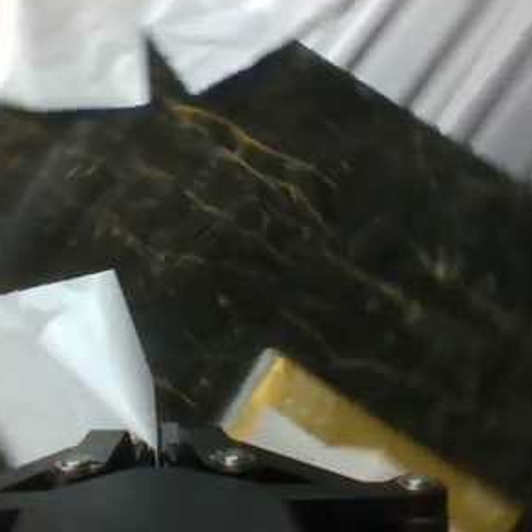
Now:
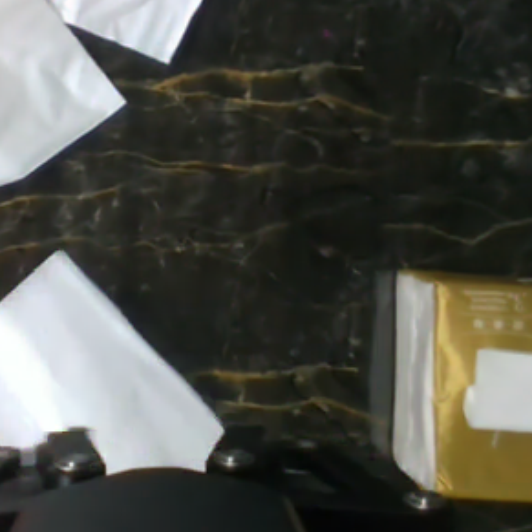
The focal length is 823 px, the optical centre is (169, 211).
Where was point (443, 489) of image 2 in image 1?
hidden
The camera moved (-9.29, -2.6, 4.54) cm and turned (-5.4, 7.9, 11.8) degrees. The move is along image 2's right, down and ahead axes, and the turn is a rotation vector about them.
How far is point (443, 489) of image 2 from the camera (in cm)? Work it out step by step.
Same point in image 1: hidden, so can't triangulate
Depth by eye ≈ 34.5 cm
